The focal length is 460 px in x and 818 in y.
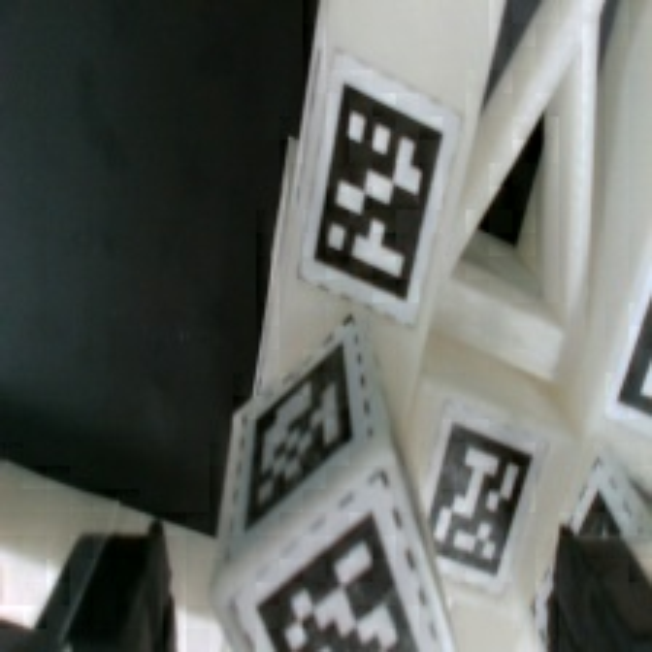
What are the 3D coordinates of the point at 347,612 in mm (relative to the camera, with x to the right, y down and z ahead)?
(3, 26, 71)

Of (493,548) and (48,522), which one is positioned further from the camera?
(48,522)

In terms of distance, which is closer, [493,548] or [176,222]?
[493,548]

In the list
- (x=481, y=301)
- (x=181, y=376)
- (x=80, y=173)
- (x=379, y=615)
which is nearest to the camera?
(x=379, y=615)

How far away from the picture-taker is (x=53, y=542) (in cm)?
19.4

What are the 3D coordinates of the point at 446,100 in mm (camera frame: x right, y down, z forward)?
(21, -23, 85)

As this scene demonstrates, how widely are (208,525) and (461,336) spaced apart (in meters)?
0.156

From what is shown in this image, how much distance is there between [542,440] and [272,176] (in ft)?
0.391

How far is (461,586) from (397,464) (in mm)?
55

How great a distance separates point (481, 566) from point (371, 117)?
0.217 feet

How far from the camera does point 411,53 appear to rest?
8.3 cm

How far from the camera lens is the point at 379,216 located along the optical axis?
89 millimetres

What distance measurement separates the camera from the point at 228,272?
19.4 centimetres

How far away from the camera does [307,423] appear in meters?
0.080

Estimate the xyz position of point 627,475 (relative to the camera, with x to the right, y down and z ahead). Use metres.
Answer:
(0.064, 0.019, 0.100)

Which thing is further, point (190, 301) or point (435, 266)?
point (190, 301)

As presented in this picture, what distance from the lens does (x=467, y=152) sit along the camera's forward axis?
87mm

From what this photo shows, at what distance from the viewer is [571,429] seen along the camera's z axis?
0.345 feet

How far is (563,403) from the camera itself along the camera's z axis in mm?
108

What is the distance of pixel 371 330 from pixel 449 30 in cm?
3.5

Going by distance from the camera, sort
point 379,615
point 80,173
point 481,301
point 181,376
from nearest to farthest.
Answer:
point 379,615
point 481,301
point 80,173
point 181,376

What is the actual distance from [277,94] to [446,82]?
4.19 inches

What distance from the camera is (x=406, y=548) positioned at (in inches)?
2.72
